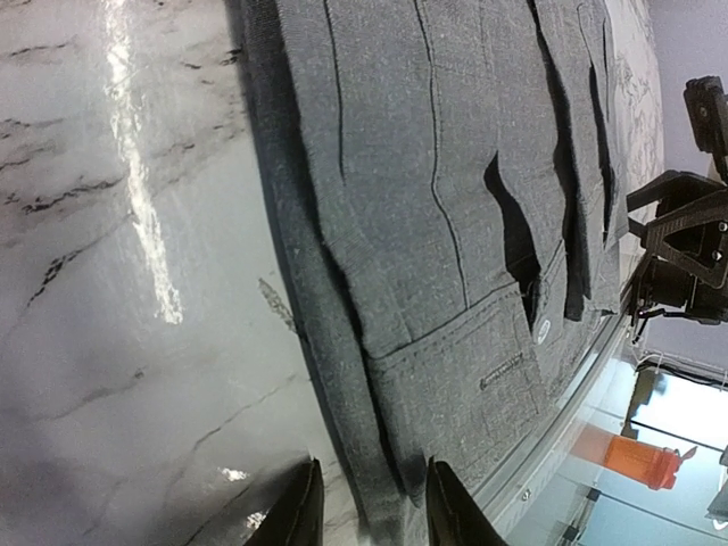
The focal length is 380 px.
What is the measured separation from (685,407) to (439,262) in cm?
284.3

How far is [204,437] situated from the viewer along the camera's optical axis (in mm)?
71

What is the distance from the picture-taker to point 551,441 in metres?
0.252

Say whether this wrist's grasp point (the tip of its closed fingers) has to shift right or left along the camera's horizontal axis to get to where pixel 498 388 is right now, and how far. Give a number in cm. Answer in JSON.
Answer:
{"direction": "right", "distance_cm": 3.8}

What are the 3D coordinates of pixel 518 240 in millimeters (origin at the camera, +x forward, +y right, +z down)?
(122, 49, -13)

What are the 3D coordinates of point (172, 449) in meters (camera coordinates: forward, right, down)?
(0.067, -0.041, 0.035)

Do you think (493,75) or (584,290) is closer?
(493,75)

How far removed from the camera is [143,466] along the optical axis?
63 millimetres

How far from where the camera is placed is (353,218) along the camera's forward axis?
0.247 ft

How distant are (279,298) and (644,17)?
61.2cm

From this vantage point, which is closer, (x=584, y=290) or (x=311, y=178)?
(x=311, y=178)

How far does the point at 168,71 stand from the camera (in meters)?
0.054

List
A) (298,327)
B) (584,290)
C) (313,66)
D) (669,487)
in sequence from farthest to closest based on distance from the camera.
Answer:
1. (669,487)
2. (584,290)
3. (298,327)
4. (313,66)

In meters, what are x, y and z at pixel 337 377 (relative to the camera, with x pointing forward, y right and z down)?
(0.084, -0.008, 0.022)

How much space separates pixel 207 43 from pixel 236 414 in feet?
0.246

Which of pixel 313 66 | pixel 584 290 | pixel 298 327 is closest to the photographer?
pixel 313 66

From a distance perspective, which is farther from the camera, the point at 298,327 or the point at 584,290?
the point at 584,290

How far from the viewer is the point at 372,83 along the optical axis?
7.2 cm

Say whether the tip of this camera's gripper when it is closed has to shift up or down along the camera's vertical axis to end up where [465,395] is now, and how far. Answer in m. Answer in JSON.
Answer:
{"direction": "up", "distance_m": 0.021}

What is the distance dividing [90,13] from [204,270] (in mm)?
52

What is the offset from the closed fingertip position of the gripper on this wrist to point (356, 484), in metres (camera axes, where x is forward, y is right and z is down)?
(0.007, -0.005, 0.006)

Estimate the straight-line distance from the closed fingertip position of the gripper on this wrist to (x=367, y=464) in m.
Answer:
0.005

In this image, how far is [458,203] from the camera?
0.099m

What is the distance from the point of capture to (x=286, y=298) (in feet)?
0.264

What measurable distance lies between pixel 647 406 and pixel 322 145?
115.03 inches

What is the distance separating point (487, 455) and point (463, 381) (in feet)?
0.107

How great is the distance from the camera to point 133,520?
0.201 ft
